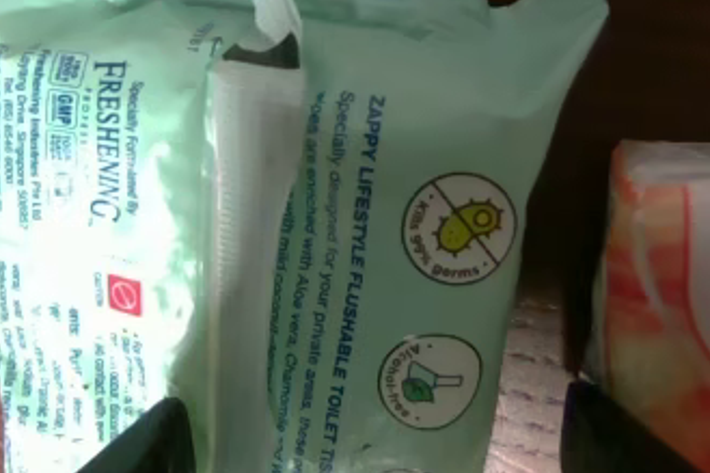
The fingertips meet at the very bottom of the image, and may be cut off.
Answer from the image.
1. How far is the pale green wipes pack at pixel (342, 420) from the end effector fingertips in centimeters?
1.5 cm.
